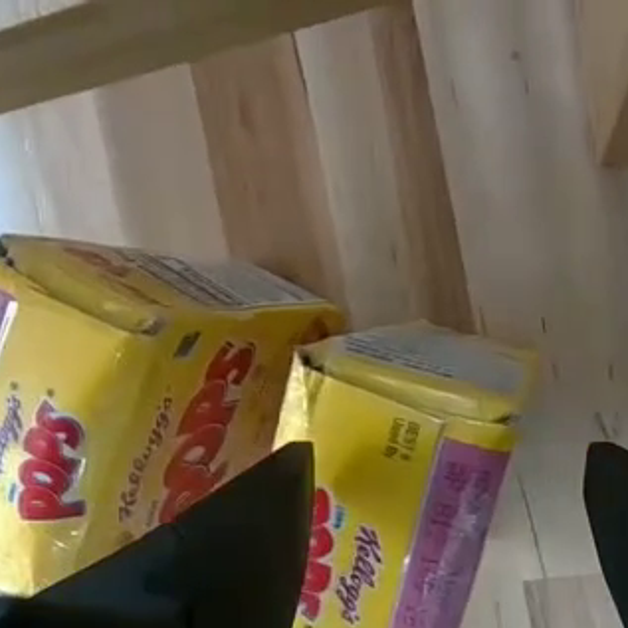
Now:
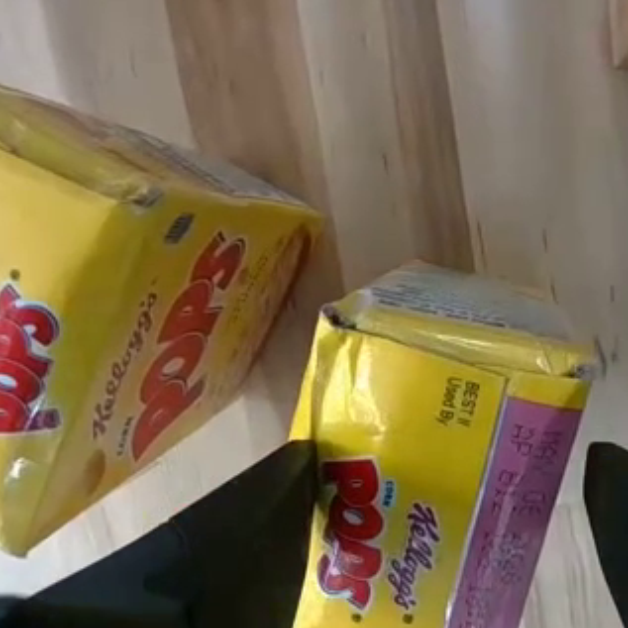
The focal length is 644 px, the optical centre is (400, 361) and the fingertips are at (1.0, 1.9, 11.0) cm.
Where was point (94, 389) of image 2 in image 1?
[118, 480]
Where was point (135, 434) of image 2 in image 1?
[161, 515]
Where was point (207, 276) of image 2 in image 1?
[220, 376]
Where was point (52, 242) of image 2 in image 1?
[79, 367]
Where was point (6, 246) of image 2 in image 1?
[45, 370]
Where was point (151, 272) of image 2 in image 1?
[164, 382]
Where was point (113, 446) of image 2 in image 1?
[137, 526]
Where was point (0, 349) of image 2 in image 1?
[39, 452]
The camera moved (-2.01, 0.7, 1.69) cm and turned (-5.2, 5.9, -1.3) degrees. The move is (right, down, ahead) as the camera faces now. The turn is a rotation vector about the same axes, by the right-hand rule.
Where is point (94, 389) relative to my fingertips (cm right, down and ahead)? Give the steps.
Match in image 1: (118, 480)
Lens distortion: small
With the camera's turn undone = (118, 480) rotated by (5.2, -5.9, 1.3) degrees = (37, 418)
Shift in x = 37 − 94 = -57 px
Pixels from centre = 37 − 400 = -363 px
Depth = (focal length × move right − pixels from centre × move ahead) / shift = (644 × (-2.01) − (-363) × 1.69) / (-57) = (-1294.44 − (-613.47)) / (-57) = -680.97 / (-57) = 11.9 cm
Right of the camera = (x − centre x) × depth / focal length = (94 − 400) × 11.9 / 644 = -5.7 cm
Down from the camera = (y − centre y) × depth / focal length = (389 − 361) × 11.9 / 644 = 0.5 cm
From the fingertips = (right, down, depth) − fingertips = (-5.7, 0.5, 11.9) − (1.0, 1.9, 11.0) = (-6.7, -1.4, 0.9) cm
Between the fingers? no
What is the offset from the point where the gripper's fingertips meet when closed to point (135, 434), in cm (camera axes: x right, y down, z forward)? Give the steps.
Match in image 1: (161, 515)
Lens distortion: small
With the camera's turn undone = (161, 515) rotated by (5.2, -5.9, 1.3) degrees = (84, 453)
Shift in x = 84 − 135 = -51 px
Pixels from centre = 84 − 400 = -316 px
Depth = (focal length × move right − pixels from centre × move ahead) / shift = (644 × (-2.01) − (-316) × 1.69) / (-51) = (-1294.44 − (-534.04)) / (-51) = -760.4 / (-51) = 14.9 cm
Right of the camera = (x − centre x) × depth / focal length = (135 − 400) × 14.9 / 644 = -6.1 cm
Down from the camera = (y − centre y) × depth / focal length = (434 − 361) × 14.9 / 644 = 1.7 cm
From the fingertips = (right, down, depth) − fingertips = (-6.1, 1.7, 14.9) − (1.0, 1.9, 11.0) = (-7.1, -0.2, 3.9) cm
Between the fingers? no
